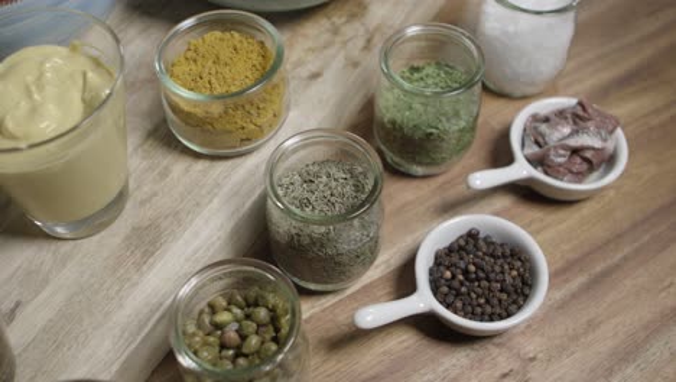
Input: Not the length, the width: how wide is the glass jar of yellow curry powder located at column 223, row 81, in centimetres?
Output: 8.5
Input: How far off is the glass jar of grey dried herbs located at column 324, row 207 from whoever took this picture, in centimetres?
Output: 65.6
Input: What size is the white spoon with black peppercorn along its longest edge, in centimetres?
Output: 11.2
